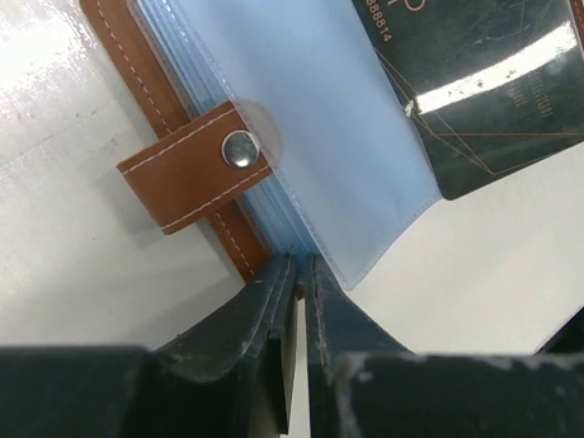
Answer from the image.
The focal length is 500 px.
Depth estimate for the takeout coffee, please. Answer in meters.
not found

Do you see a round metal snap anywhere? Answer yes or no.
yes

